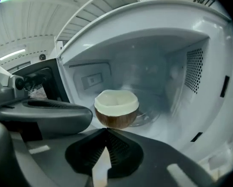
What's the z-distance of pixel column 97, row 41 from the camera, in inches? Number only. 2.8
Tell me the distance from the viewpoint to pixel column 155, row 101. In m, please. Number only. 0.246
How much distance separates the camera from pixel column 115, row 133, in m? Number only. 0.083
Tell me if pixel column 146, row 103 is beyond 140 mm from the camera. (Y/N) Y
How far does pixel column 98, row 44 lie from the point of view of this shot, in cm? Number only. 7.4
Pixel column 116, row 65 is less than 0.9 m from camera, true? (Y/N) Y
